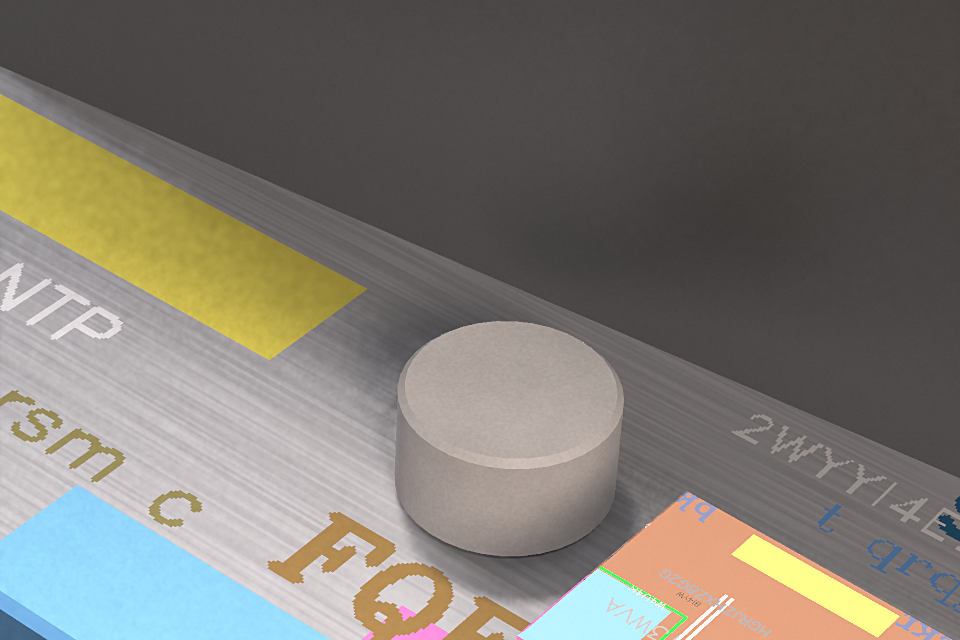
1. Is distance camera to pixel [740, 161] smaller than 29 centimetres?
No
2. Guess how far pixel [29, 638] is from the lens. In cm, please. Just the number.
51.2
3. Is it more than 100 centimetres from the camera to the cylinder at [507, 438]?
No
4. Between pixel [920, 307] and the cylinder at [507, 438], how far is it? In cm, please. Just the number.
8.3
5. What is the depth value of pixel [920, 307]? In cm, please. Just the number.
53.3
